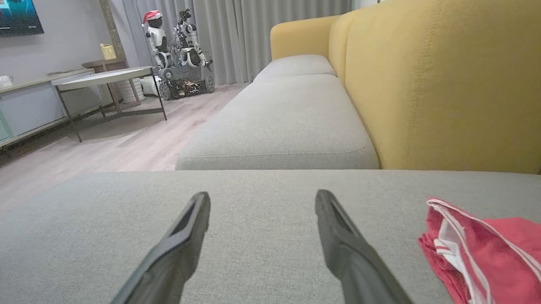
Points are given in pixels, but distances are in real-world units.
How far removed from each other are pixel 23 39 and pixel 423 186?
3.28 meters

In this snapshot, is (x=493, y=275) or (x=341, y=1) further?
(x=341, y=1)

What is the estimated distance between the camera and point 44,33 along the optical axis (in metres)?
2.49

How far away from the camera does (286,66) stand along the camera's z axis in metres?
2.15

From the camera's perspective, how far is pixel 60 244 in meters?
0.35

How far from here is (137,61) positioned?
153.66 inches

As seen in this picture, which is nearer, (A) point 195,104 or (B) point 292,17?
(A) point 195,104

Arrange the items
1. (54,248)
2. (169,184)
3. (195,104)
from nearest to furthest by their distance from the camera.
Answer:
1. (54,248)
2. (169,184)
3. (195,104)

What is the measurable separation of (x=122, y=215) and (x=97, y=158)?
1596 mm

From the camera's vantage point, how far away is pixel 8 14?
6.972ft

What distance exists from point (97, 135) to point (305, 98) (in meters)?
2.04

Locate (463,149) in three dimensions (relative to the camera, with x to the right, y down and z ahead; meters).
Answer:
(0.395, -0.005, 0.552)

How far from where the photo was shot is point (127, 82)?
10.281 feet

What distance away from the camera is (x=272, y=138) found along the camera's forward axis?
0.73 meters

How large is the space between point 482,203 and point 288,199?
267 millimetres

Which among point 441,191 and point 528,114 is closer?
point 441,191

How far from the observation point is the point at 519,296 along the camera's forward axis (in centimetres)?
20.7

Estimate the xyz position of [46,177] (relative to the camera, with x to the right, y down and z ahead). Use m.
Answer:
(-1.381, 0.150, 1.531)

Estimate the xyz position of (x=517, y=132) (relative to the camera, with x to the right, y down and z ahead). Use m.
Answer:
(0.480, -0.039, 0.521)

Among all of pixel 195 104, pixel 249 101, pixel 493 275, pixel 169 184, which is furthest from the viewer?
pixel 195 104

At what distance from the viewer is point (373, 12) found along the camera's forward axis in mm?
985

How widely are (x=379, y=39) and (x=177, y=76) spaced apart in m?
3.07

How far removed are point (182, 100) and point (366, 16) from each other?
2520 mm
